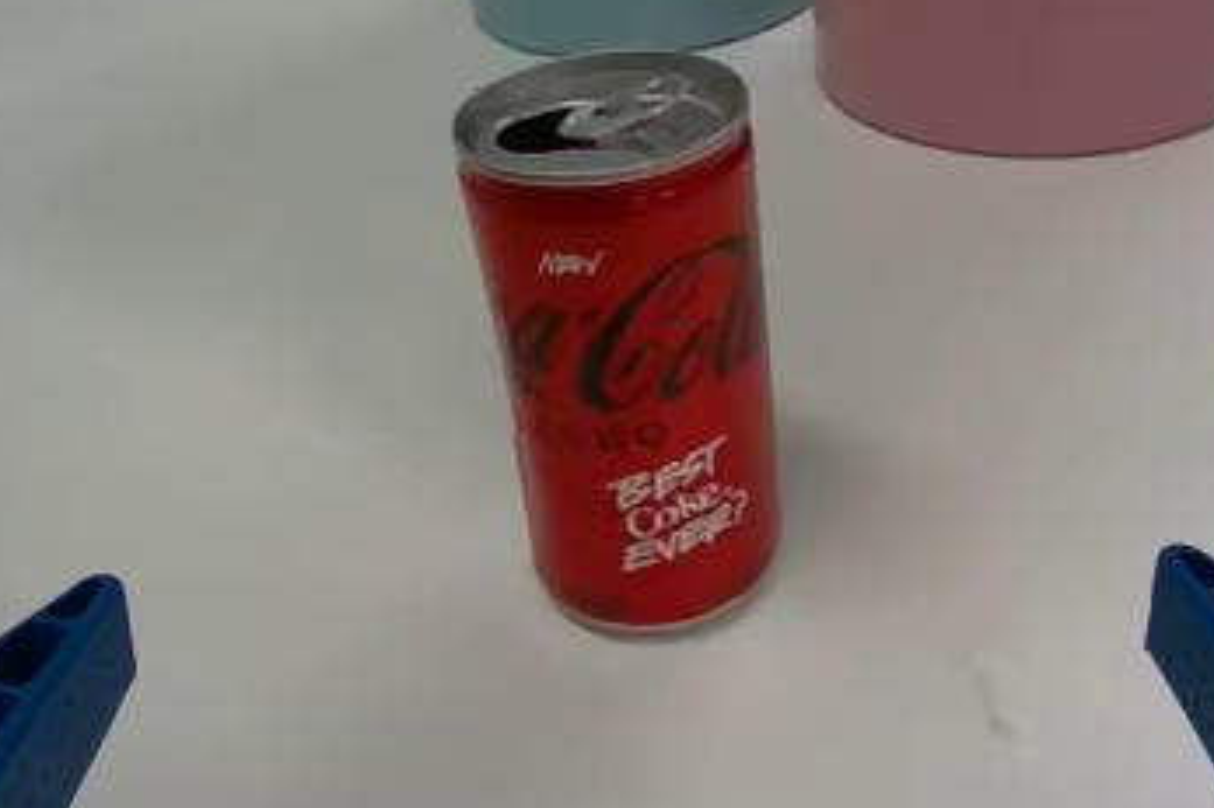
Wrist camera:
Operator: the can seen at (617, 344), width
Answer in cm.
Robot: Close to 4.7 centimeters.
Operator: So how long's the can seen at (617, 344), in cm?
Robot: Best guess, 11.0 centimeters.
